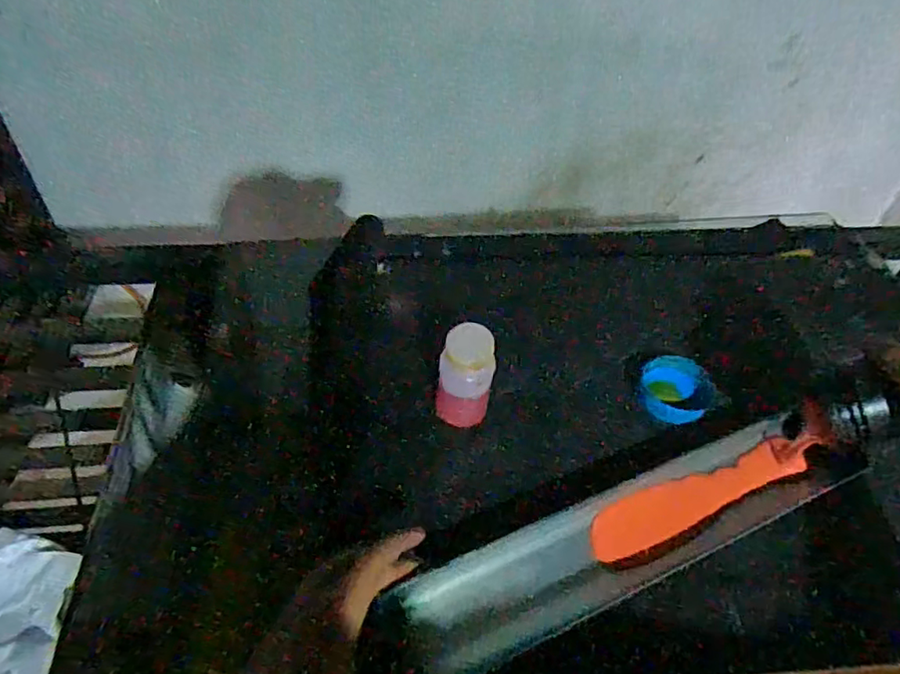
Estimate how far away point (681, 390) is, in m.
0.532
